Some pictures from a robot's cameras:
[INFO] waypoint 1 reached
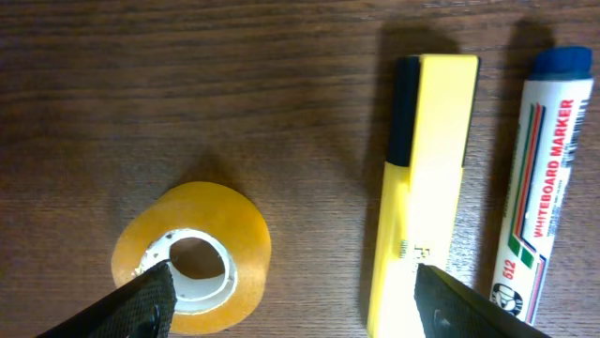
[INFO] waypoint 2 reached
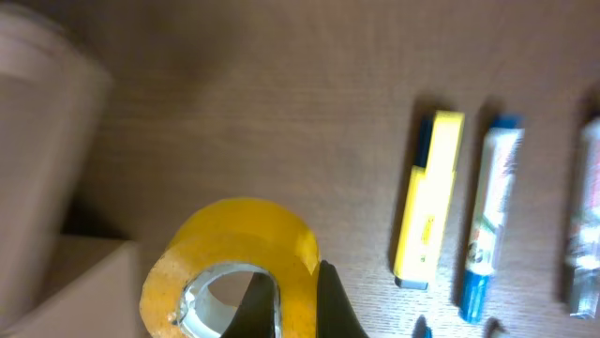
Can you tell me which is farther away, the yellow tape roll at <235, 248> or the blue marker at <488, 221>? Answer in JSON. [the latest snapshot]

{"estimate": "blue marker"}

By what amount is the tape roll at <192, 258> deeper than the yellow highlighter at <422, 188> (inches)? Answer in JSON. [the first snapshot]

{"estimate_in": 1.1}

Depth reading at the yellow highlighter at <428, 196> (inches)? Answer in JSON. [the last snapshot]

{"estimate_in": 7.4}

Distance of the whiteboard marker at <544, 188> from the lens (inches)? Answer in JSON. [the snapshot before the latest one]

{"estimate_in": 3.8}

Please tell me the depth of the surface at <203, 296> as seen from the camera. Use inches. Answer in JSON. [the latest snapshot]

{"estimate_in": 3.9}

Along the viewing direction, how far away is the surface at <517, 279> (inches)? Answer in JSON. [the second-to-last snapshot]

{"estimate_in": 4.3}

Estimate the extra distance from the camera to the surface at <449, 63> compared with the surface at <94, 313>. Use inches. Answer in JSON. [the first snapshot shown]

{"estimate_in": 0.9}

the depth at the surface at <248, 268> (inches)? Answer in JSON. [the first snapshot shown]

{"estimate_in": 4.2}

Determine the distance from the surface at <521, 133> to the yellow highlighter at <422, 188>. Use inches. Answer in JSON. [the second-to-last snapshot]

{"estimate_in": 1.5}

